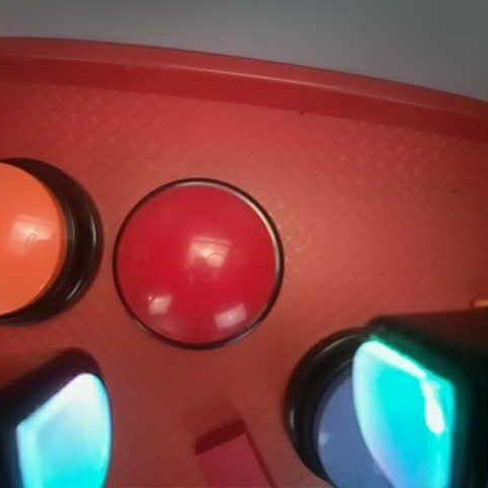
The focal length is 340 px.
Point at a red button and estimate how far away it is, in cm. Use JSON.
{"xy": [198, 261], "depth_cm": 14.7}
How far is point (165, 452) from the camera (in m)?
0.178
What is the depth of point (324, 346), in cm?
17.8
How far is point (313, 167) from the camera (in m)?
0.189
